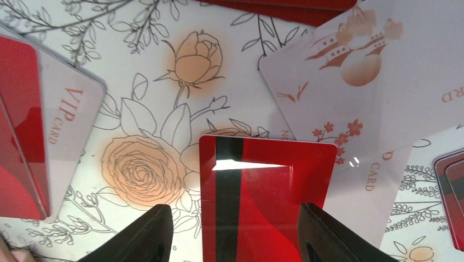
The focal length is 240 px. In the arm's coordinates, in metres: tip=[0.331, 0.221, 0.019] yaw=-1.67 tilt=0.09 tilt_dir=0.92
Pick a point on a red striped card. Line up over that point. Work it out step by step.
Red striped card: at (268, 185)
Going straight down, the gripper lands at: (239, 199)
Offset right in the picture: about 0.012 m
Offset up in the picture: about 0.007 m
Picture right, in the arm's axes = (cos(yaw), sin(yaw)) = (cos(-1.67), sin(-1.67)) = (-0.099, -0.995)
Picture up, in the arm's axes = (-sin(yaw), cos(yaw)) = (0.995, -0.099)
Move = offset right * picture right + offset up * picture up = 0.012 * (-0.099, -0.995) + 0.007 * (0.995, -0.099) = (0.006, -0.013) m
Goal = tip + move = (0.331, 0.221) + (0.006, -0.013) = (0.337, 0.208) m
Distance to move = sqrt(0.006^2 + (-0.013)^2) = 0.014 m
Lined up before the move (within 0.02 m)? 0.014 < 0.02, so yes
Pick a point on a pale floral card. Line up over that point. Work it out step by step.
Pale floral card: at (372, 71)
Going straight down, the gripper lands at: (239, 199)
Offset right in the picture: about 0.046 m
Offset up in the picture: about 0.056 m
Picture right, in the arm's axes = (cos(yaw), sin(yaw)) = (cos(-1.67), sin(-1.67)) = (-0.099, -0.995)
Picture up, in the arm's axes = (-sin(yaw), cos(yaw)) = (0.995, -0.099)
Move = offset right * picture right + offset up * picture up = 0.046 * (-0.099, -0.995) + 0.056 * (0.995, -0.099) = (0.051, -0.051) m
Goal = tip + move = (0.331, 0.221) + (0.051, -0.051) = (0.382, 0.170) m
Distance to move = sqrt(0.051^2 + (-0.051)^2) = 0.072 m
Lined up before the move (within 0.02 m)? 0.072 >= 0.02, so no
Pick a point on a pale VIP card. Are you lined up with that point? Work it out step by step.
Pale VIP card: at (65, 120)
Going straight down, the gripper lands at: (239, 199)
Offset right in the picture: about -0.071 m
Offset up in the picture: about 0.037 m
Picture right, in the arm's axes = (cos(yaw), sin(yaw)) = (cos(-1.67), sin(-1.67)) = (-0.099, -0.995)
Picture up, in the arm's axes = (-sin(yaw), cos(yaw)) = (0.995, -0.099)
Move = offset right * picture right + offset up * picture up = -0.071 * (-0.099, -0.995) + 0.037 * (0.995, -0.099) = (0.044, 0.067) m
Goal = tip + move = (0.331, 0.221) + (0.044, 0.067) = (0.375, 0.288) m
Distance to move = sqrt(0.044^2 + 0.067^2) = 0.080 m
Lined up (within 0.02 m)? 0.080 >= 0.02, so no
